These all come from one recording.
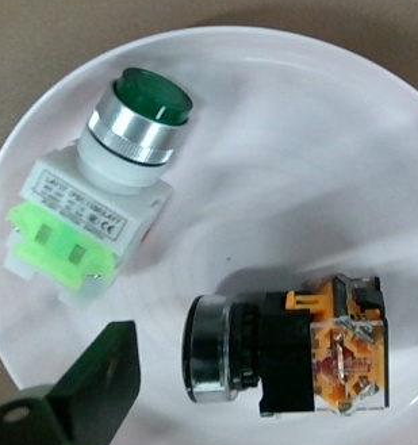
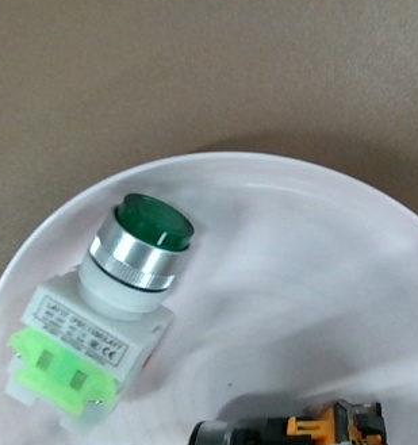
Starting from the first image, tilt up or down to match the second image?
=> up
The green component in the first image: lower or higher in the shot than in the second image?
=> higher
